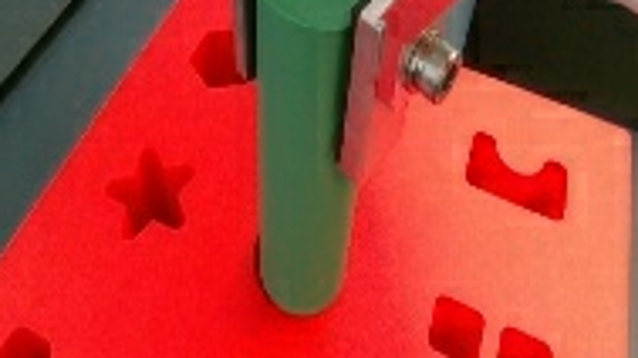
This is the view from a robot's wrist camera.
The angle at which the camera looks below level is 49°.
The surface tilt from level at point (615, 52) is 89°.
